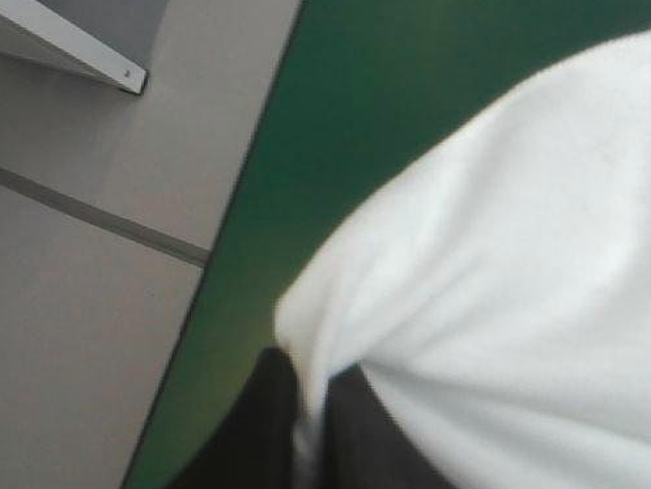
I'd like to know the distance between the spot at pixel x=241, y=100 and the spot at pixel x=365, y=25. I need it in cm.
8.2 centimetres
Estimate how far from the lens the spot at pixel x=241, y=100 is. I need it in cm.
32.9 centimetres
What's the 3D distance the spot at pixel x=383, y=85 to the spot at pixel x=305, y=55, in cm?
4.1 centimetres
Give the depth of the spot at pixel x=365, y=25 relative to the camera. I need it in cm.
27.7 centimetres
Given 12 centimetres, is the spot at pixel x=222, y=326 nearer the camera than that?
No
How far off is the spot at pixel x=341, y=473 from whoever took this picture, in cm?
7.8 centimetres
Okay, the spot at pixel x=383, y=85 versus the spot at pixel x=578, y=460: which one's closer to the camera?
The spot at pixel x=578, y=460
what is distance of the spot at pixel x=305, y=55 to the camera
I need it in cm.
28.6 centimetres
